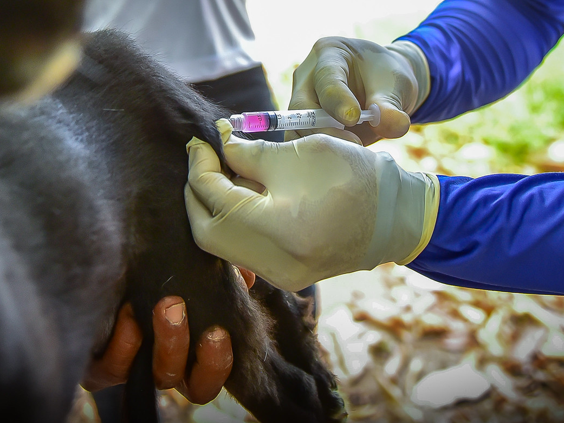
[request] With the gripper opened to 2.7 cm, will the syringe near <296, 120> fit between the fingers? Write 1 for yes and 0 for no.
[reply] 1
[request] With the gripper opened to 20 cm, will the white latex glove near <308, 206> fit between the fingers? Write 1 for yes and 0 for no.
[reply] 1
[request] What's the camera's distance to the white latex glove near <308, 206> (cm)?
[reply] about 49.5 cm
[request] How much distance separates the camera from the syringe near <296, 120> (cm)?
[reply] about 58.5 cm
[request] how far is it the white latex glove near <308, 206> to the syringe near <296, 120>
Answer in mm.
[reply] about 106 mm
